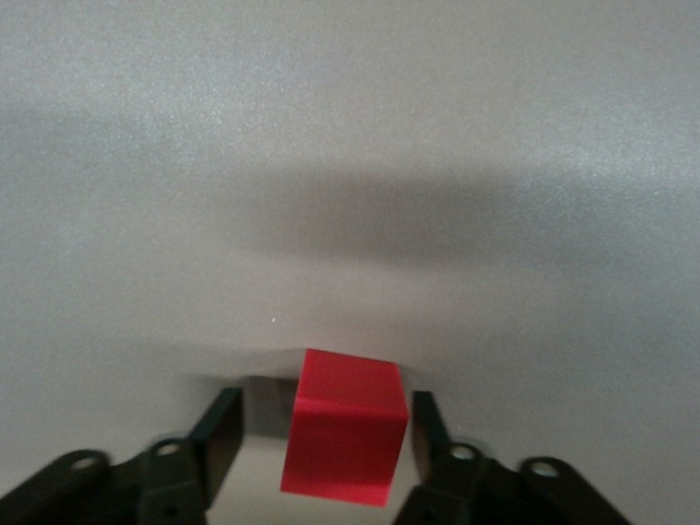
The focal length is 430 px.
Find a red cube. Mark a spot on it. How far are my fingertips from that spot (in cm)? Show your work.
Where the fingertips would meet: at (326, 427), depth ~ 16.4 cm
Red cube: at (345, 426), depth ~ 12.9 cm
Forward = object depth - fingertip depth = 12.9 - 16.4 = -3.5 cm
Right of the fingertips ~ 0.8 cm
Down from the fingertips ~ -1.4 cm
Distance = sqrt(forward**2 + right**2 + down**2) = sqrt((-3.5)**2 + 0.8**2 + (-1.4)**2) = 3.9 cm
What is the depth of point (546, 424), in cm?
15.9
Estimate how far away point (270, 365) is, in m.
0.15
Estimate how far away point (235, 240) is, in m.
0.14
